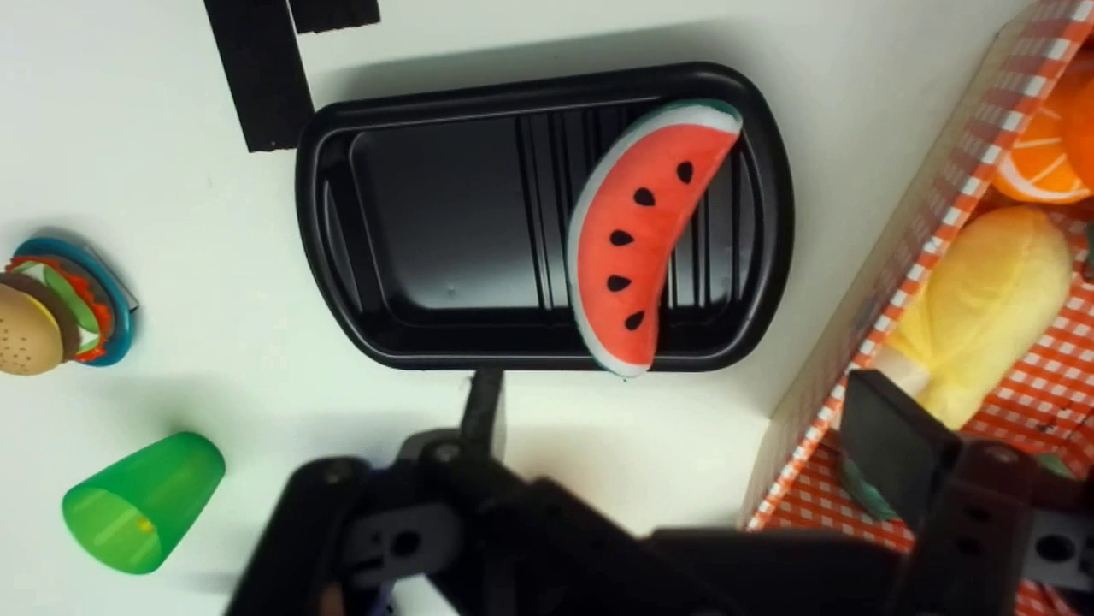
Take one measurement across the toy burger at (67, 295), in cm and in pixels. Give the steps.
Actual span ≈ 8.0 cm
Edges: (67, 241), (67, 361)
Span in the image = 361 − 241 = 120 px
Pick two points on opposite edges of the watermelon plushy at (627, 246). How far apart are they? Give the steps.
Actual span ≈ 12.5 cm
Edges: (589, 349), (683, 101)
Span in the image = √((683 − 589)² + (349 − 101)²) = 265 px
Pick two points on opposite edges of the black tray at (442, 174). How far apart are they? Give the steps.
Actual span ≈ 15.0 cm
Edges: (531, 82), (564, 368)
Span in the image = √((564 − 531)² + (368 − 82)²) = 288 px
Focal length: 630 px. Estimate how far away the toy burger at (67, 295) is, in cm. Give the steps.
Distance from the camera = focal length × actual span / span in the image = 630 × 8.0 / 120 = 42.0 cm
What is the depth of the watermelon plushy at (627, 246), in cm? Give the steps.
Distance from the camera = focal length × actual span / span in the image = 630 × 12.5 / 265 = 29.7 cm
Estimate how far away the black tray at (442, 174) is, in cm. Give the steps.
Distance from the camera = focal length × actual span / span in the image = 630 × 15.0 / 288 = 32.8 cm
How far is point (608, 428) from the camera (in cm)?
39.4
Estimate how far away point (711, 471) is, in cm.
39.0
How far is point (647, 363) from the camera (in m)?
0.33
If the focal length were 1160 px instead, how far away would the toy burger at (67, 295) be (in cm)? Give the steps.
Distance from the camera = focal length × actual span / span in the image = 1160 × 8.0 / 120 = 77.3 cm
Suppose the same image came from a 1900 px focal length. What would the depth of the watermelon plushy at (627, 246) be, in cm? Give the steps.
Distance from the camera = focal length × actual span / span in the image = 1900 × 12.5 / 265 = 89.6 cm
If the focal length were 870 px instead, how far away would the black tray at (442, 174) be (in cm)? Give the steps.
Distance from the camera = focal length × actual span / span in the image = 870 × 15.0 / 288 = 45.3 cm
